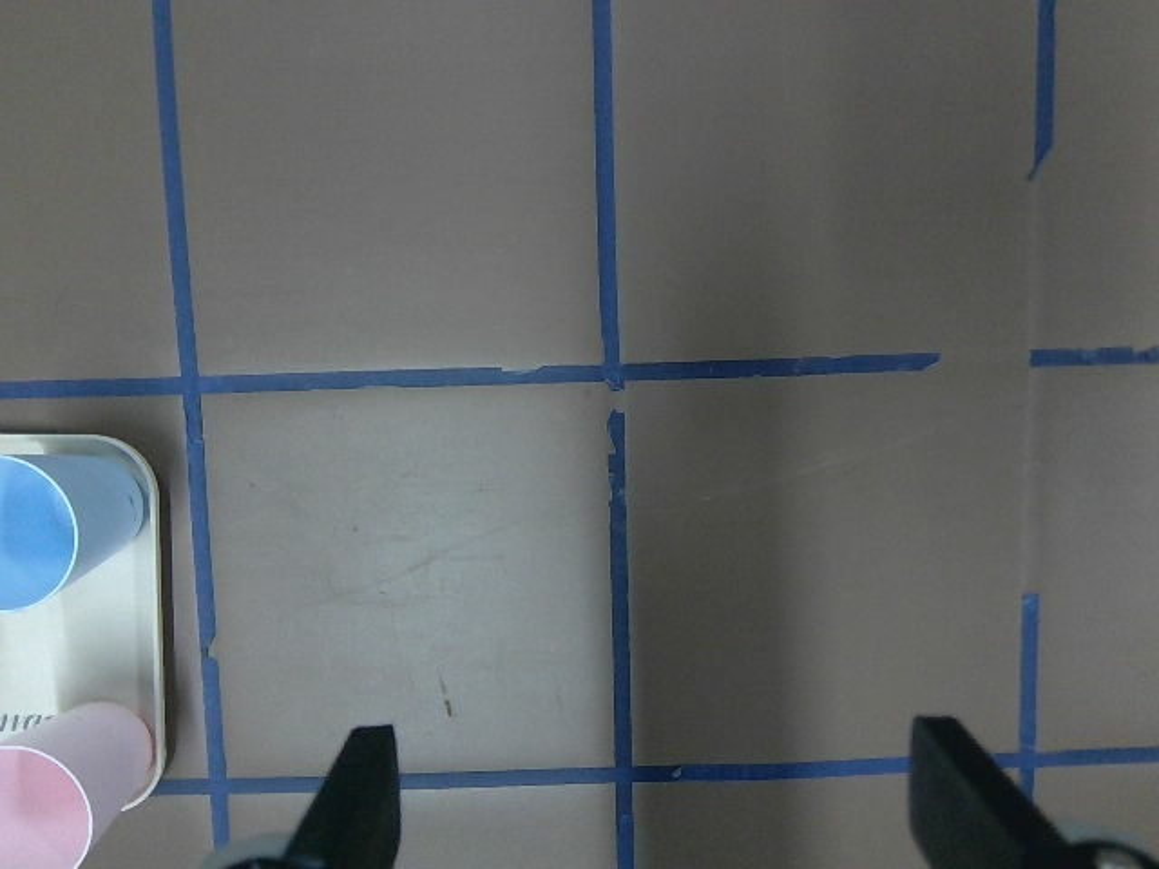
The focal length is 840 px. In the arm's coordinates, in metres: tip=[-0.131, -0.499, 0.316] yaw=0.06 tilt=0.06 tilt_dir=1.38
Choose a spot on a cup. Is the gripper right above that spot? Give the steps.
Cup: at (69, 507)
Going straight down, the gripper lands at: (603, 507)
Gap right in the picture ≈ -0.255 m
Gap up in the picture ≈ 0.018 m
Picture right, in the arm's axes = (cos(yaw), sin(yaw)) = (cos(0.06), sin(0.06)) = (0.998, 0.060)
Picture up, in the arm's axes = (-sin(yaw), cos(yaw)) = (-0.060, 0.998)
Move = gap right × picture right + gap up × picture up = -0.255 × (0.998, 0.060) + 0.018 × (-0.060, 0.998) = (-0.256, 0.003) m
Target = tip + move = (-0.131, -0.499) + (-0.256, 0.003) = (-0.387, -0.496) m
Distance to move = √((-0.256)² + 0.003²) = 0.256 m
Lined up (within 0.02 m)? 0.256 ≥ 0.02, so no
